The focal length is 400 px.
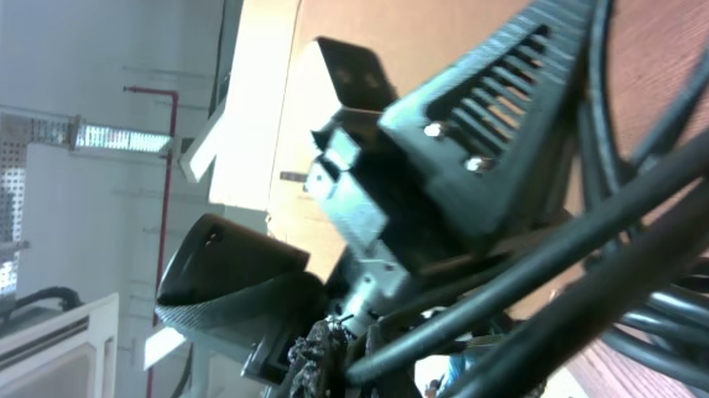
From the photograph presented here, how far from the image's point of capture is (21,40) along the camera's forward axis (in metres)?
2.13

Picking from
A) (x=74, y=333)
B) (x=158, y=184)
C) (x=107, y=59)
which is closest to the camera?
(x=74, y=333)

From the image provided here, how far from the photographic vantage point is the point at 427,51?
895mm

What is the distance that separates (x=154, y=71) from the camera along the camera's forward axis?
293.8 centimetres

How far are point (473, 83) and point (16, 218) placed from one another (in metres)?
2.06

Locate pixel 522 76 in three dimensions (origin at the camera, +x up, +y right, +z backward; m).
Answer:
(0.041, 0.056, -0.132)

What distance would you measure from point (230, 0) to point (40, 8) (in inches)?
46.20

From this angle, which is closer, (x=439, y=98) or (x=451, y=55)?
(x=439, y=98)

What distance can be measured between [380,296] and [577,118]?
3.80 inches

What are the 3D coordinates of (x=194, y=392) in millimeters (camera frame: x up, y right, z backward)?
(-1545, -1270, -3212)

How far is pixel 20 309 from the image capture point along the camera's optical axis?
71.89 inches

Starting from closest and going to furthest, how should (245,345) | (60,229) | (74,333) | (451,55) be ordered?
(245,345) → (451,55) → (74,333) → (60,229)

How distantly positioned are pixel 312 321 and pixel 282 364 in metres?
0.03

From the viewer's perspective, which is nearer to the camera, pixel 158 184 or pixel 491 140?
pixel 491 140

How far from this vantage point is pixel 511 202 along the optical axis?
0.12m

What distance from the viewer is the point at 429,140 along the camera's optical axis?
14.4 cm

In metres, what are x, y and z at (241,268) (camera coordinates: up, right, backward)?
(-0.032, -0.052, -0.188)

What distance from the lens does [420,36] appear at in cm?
89.8

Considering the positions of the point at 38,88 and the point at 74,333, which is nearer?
the point at 74,333

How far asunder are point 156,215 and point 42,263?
30.98 inches

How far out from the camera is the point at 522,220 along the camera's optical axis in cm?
13.1

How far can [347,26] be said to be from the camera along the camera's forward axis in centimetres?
92.2

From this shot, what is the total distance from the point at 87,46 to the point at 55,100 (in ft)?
1.33
